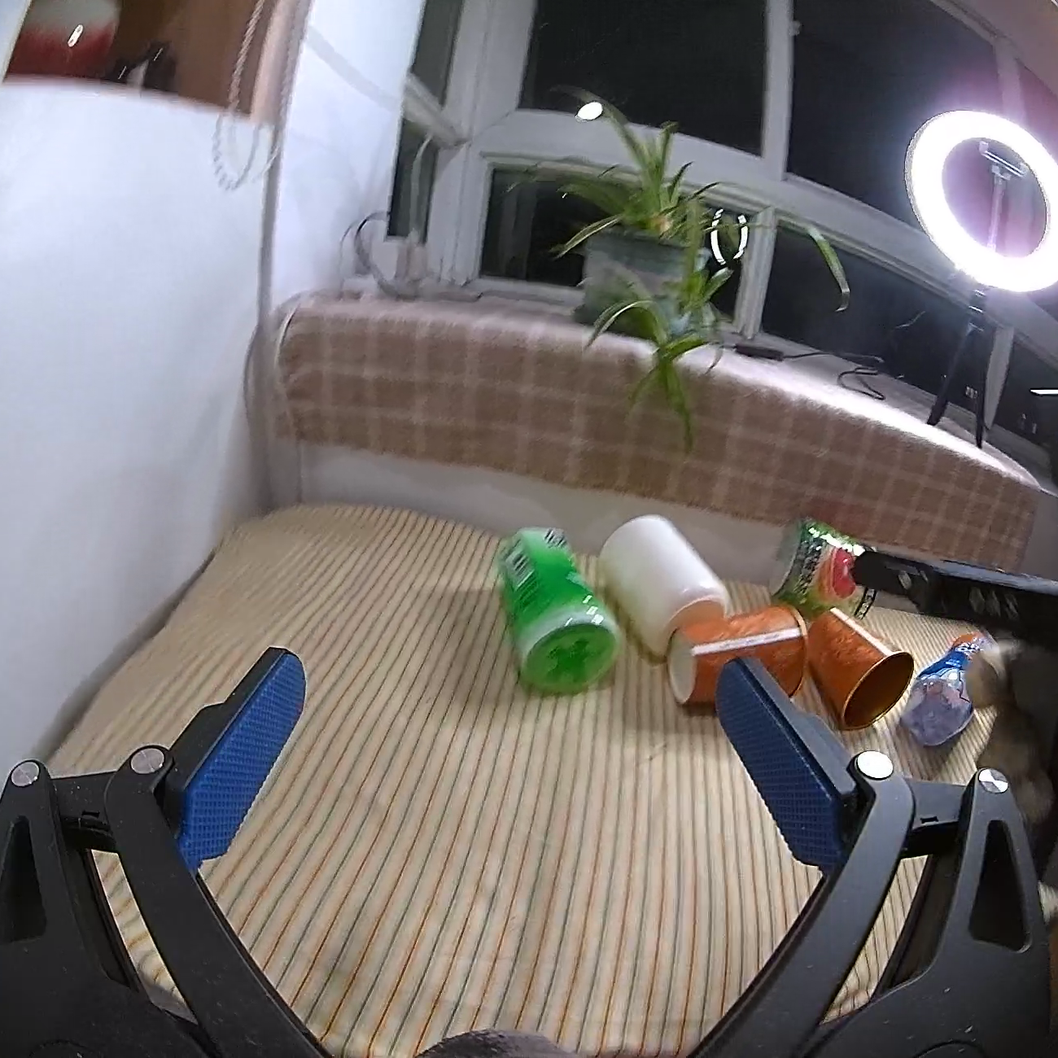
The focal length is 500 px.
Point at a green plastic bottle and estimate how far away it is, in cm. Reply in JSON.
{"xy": [565, 633], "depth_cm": 29.1}
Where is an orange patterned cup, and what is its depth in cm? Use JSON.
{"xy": [854, 655], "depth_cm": 28.7}
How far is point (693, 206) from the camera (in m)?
0.356
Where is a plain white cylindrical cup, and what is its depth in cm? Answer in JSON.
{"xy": [659, 582], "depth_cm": 33.7}
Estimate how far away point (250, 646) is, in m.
0.300
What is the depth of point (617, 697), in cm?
31.2
